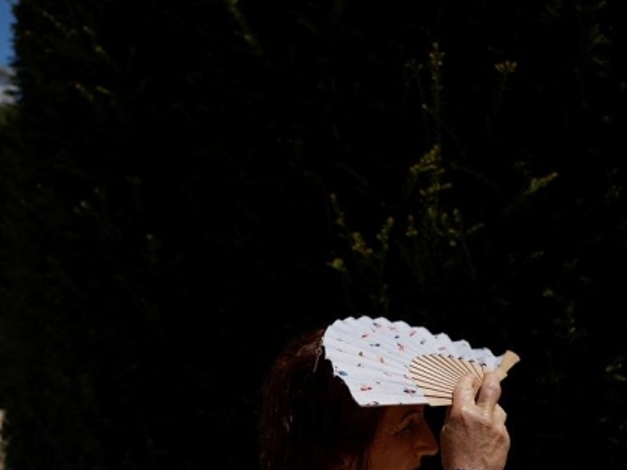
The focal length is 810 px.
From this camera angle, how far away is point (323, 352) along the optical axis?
1.48 meters

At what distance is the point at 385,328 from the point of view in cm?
156

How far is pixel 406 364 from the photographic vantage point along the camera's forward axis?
4.73 ft

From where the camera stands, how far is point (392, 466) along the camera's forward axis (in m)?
1.53

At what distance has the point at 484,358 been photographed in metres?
1.61

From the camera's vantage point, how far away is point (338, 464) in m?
1.49

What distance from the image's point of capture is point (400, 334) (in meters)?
1.56

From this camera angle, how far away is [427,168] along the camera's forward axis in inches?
83.8

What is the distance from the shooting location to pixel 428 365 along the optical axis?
1469 millimetres

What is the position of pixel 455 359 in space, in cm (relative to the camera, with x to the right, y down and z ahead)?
(25, 22, 150)
